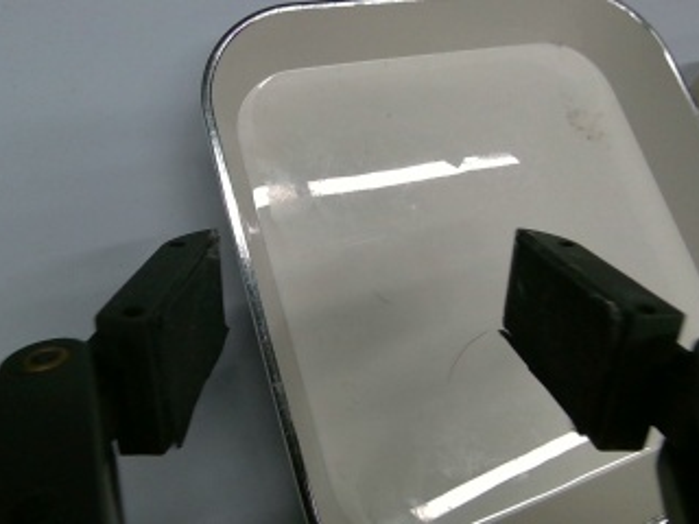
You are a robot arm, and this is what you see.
The surface at (477,230) to the surface at (158,300), how far? A rough figure will do.
About 98 mm
Camera-to-surface at (501,103) range? A rough figure will do.
About 156 mm
How far does the camera sit from the surface at (584,29)? A rough figure will do.
About 165 mm
Depth order question: does the surface at (280,36) come after the surface at (542,158) going away from the camera?
No
